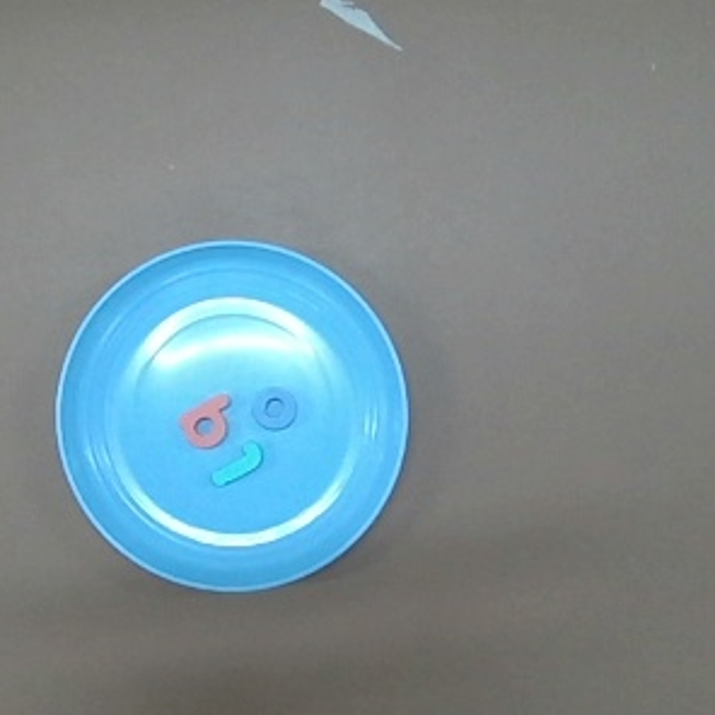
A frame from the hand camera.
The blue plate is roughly 8 inches across.
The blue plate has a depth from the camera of 21 inches.
